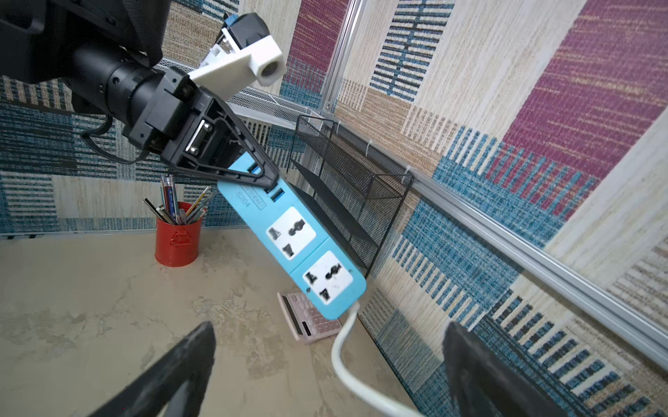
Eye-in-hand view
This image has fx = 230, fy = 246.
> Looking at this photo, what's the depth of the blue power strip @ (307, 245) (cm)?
20.8
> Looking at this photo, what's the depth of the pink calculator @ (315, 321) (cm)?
55.1
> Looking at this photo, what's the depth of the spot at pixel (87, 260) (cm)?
50.1
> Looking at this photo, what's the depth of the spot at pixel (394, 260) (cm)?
58.1
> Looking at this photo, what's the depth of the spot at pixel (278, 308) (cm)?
57.1
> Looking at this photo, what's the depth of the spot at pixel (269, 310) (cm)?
55.8
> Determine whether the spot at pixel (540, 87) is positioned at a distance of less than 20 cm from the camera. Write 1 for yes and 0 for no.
0
